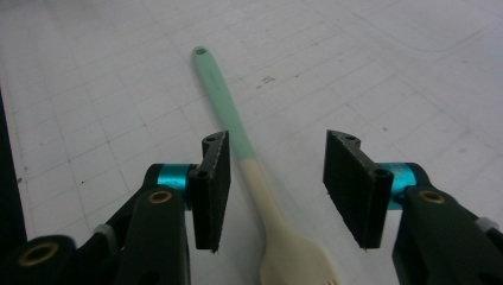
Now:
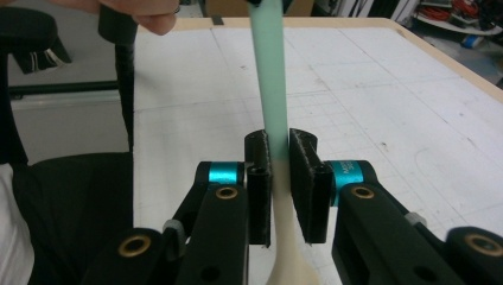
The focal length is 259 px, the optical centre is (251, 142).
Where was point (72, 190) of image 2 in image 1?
out of view
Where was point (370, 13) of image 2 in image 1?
out of view
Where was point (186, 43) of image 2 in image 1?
out of view
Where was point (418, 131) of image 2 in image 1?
out of view
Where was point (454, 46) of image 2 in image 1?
out of view
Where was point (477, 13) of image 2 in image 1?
out of view
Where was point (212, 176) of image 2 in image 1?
on the gripper
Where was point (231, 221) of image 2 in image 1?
on the gripper
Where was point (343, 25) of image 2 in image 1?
out of view
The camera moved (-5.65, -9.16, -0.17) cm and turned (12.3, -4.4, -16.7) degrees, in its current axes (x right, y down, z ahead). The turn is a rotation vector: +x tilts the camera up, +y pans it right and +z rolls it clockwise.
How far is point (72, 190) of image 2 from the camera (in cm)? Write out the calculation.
Match in image 1: out of view, so can't triangulate
Estimated depth ≈ 28.2 cm
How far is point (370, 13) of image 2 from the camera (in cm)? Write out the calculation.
Match in image 1: out of view, so can't triangulate
Estimated depth ≈ 127.7 cm
